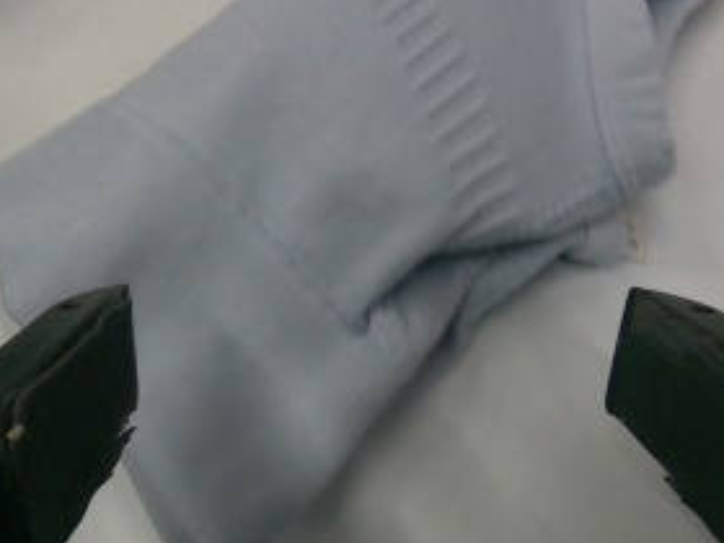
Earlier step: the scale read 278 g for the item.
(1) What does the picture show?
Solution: A crumpled light blue-grey piece of knit clothing lies on a white surface between two dark gripper fingers.
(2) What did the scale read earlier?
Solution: 278 g
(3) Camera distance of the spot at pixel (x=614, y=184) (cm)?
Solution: Roughly 16.6 cm
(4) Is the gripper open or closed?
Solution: It is open.
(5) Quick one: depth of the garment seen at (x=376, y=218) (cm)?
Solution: Roughly 15.9 cm
